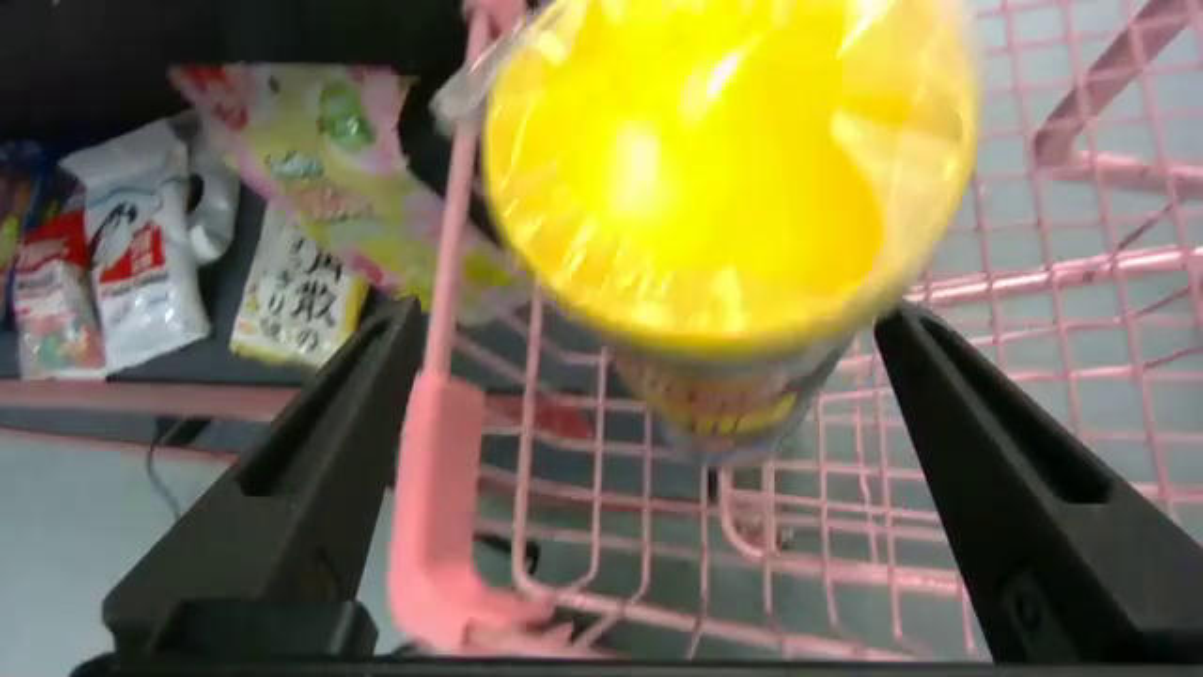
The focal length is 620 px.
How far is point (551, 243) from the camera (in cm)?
8.4
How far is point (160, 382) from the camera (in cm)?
57.6
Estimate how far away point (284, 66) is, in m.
0.30
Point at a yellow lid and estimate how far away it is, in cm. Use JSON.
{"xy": [728, 138], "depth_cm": 8.2}
